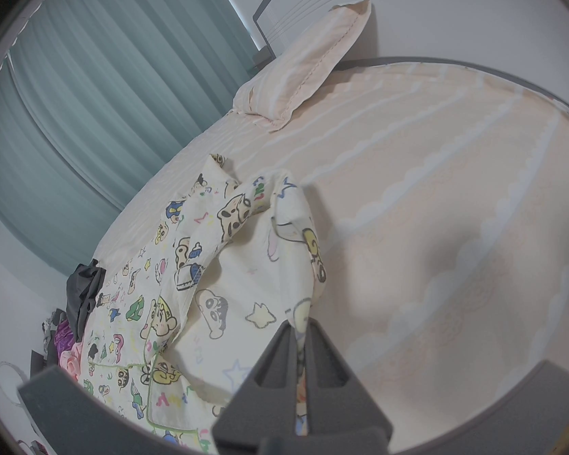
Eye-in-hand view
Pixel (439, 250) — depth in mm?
89 millimeters
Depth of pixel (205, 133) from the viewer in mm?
853 millimeters
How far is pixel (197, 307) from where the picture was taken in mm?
147 millimeters
